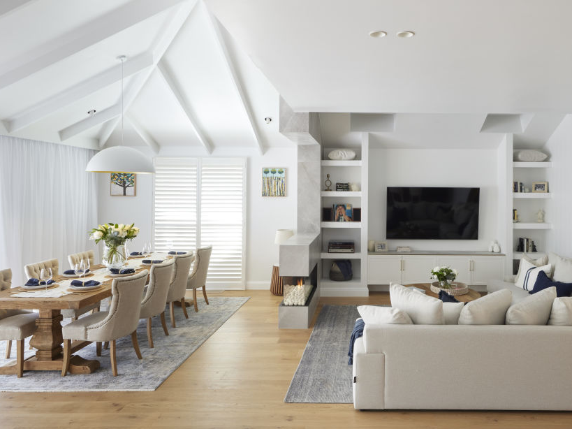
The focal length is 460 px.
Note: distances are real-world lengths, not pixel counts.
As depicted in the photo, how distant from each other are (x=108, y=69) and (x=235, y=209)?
3094 millimetres

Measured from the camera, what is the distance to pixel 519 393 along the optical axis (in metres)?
3.25

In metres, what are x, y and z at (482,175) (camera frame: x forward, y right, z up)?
(7.59, 3.27, 0.65)

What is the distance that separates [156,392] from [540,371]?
292cm

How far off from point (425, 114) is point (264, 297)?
3.71 m

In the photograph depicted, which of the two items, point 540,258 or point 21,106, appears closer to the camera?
point 21,106

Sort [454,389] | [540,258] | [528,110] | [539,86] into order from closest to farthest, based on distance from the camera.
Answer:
[454,389]
[539,86]
[528,110]
[540,258]

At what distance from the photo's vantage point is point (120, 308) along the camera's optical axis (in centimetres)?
407

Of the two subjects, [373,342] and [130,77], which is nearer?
[373,342]

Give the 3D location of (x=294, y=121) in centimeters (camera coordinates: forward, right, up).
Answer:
(558, 10, 111)

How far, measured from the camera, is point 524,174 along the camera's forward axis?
7523mm

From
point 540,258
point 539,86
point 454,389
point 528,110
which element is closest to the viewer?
point 454,389

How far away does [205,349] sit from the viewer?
479cm

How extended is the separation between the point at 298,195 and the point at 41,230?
3694mm

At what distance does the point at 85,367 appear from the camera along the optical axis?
4.13 m

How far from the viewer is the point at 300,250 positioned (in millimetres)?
5440

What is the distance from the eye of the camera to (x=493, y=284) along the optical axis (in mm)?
6439

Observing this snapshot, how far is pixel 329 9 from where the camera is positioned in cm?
261

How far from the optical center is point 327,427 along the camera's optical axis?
309 cm

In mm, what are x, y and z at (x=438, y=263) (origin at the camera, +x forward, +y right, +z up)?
(7289, 2436, -784)

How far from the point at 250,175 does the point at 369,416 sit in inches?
208

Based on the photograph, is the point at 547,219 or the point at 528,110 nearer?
the point at 528,110

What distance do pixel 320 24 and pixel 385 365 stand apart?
2.35 m
